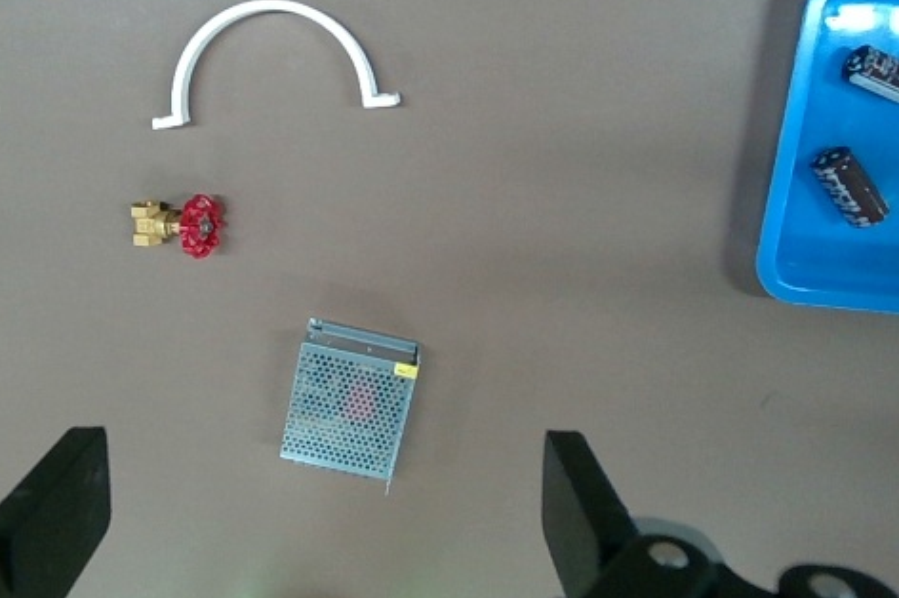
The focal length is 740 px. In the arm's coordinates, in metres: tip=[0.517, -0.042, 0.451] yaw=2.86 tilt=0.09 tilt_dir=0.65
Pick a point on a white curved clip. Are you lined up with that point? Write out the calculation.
White curved clip: pixel (372, 99)
Where the gripper would land: (390, 177)
Error right in the picture ≈ -0.012 m
Error up in the picture ≈ 0.066 m
Picture right, in the arm's axes = (cos(yaw), sin(yaw)) = (cos(2.86), sin(2.86)) = (-0.961, 0.278)
Picture up, in the arm's axes = (-sin(yaw), cos(yaw)) = (-0.278, -0.961)
Move = error right * picture right + error up * picture up = -0.012 * (-0.961, 0.278) + 0.066 * (-0.278, -0.961) = (-0.007, -0.067) m
New position = tip + move = (0.517, -0.042) + (-0.007, -0.067) = (0.510, -0.109) m
Length of the move = sqrt((-0.007)^2 + (-0.067)^2) = 0.067 m
Lined up (within 0.02 m)? 0.067 >= 0.02, so no
